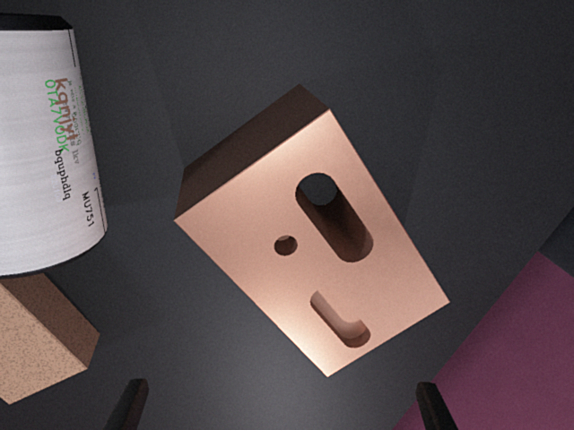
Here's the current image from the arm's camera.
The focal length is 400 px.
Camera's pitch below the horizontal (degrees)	62
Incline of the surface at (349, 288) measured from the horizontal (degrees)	0
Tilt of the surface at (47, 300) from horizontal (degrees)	90
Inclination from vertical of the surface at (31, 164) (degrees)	52
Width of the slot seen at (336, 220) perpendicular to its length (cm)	2
